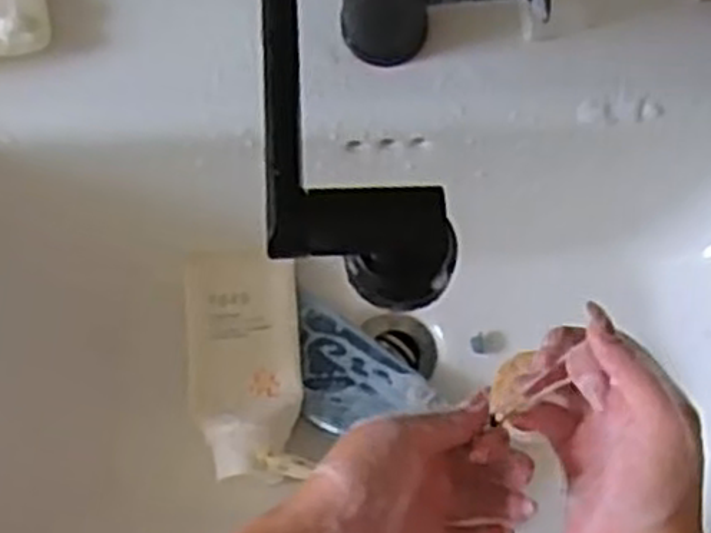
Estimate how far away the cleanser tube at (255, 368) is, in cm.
67.2
